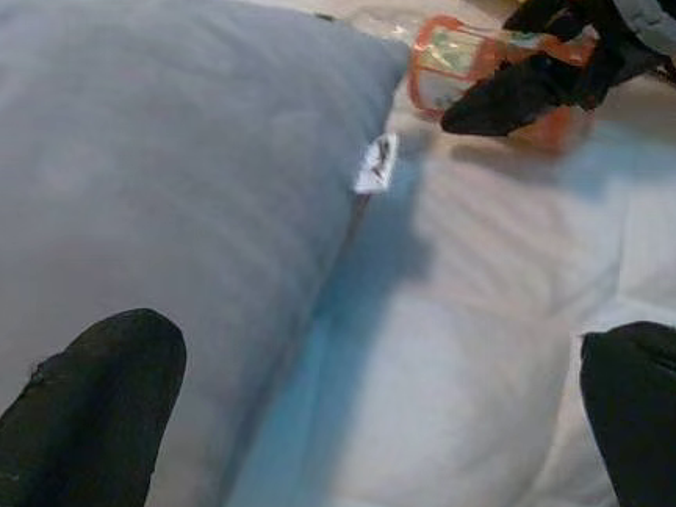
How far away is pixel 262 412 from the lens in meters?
0.21

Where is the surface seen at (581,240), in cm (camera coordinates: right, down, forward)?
(12.6, -0.6, 33.9)

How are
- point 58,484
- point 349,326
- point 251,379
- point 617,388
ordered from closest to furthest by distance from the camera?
1. point 58,484
2. point 617,388
3. point 251,379
4. point 349,326

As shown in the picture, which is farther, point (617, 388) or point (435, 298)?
point (435, 298)

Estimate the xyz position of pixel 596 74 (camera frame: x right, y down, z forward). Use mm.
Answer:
(111, -76, 283)

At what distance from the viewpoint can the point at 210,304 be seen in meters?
0.20

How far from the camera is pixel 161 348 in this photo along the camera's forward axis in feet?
0.31

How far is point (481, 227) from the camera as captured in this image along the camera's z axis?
345mm

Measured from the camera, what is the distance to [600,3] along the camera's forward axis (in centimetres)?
26.8

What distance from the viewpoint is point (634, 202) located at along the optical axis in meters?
0.35

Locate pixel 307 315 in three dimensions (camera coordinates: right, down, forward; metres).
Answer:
(-0.011, 0.023, 0.236)

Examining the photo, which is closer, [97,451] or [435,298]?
[97,451]

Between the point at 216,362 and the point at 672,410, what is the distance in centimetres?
14.1

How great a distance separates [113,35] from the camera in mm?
239

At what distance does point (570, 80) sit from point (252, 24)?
5.60 inches

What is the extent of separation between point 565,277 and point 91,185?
0.765 ft

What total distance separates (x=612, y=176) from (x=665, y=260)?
5.3cm

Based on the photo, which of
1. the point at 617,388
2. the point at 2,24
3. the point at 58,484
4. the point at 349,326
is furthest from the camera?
the point at 349,326

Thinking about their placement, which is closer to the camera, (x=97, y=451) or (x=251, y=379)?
(x=97, y=451)

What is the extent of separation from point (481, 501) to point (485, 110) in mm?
191

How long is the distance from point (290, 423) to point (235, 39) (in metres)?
0.17

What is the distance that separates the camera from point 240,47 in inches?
9.77

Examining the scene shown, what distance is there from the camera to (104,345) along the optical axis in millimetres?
83
